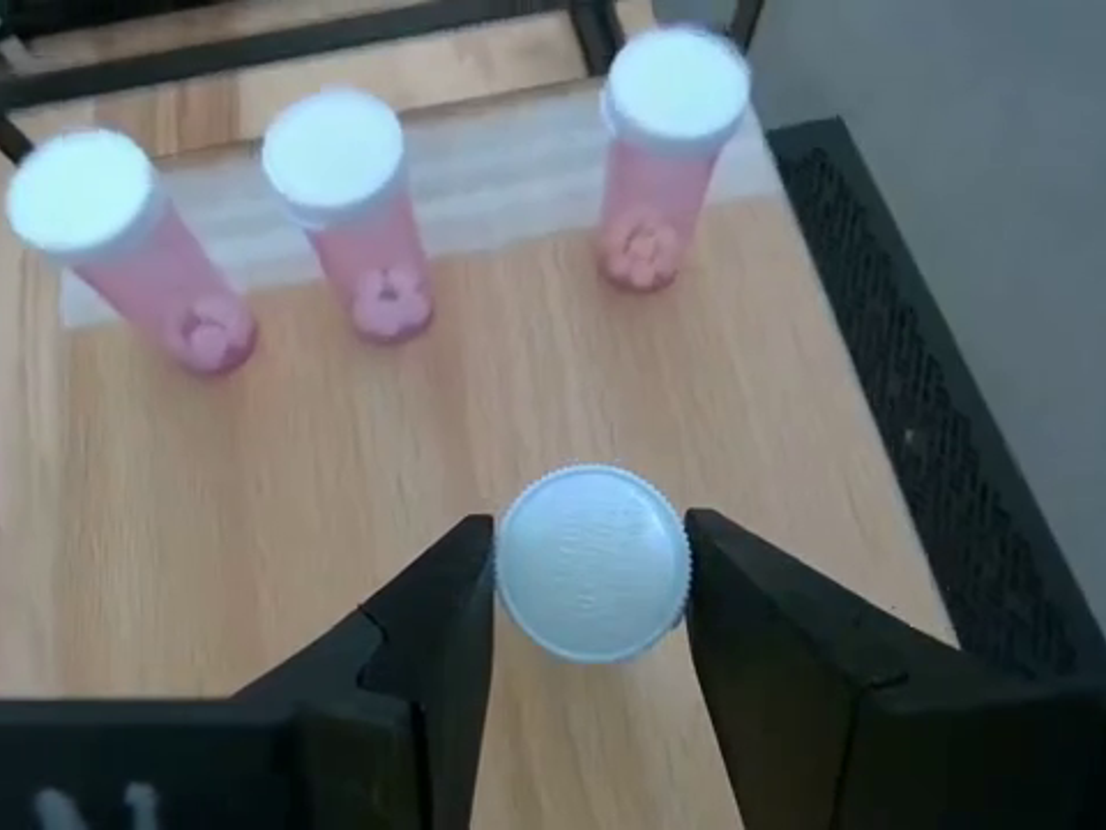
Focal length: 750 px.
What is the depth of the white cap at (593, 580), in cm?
9.9
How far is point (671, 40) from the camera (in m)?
0.141
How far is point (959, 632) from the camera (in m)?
0.551
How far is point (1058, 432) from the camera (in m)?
1.175
